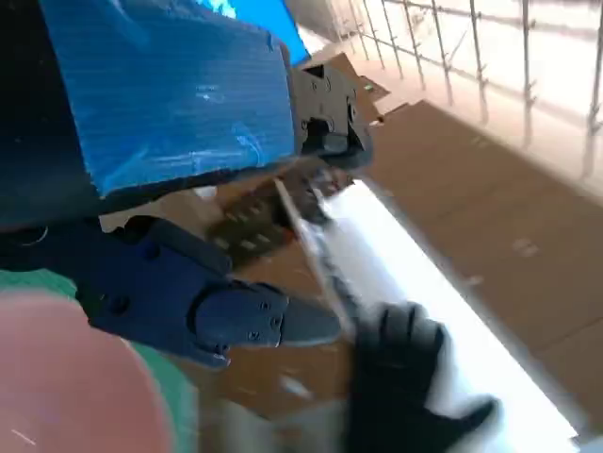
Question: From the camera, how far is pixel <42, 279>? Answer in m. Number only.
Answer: 0.39

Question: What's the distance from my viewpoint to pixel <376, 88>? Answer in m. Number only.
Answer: 4.31

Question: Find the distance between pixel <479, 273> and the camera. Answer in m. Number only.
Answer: 2.04

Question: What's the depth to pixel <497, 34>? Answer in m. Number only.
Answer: 3.08

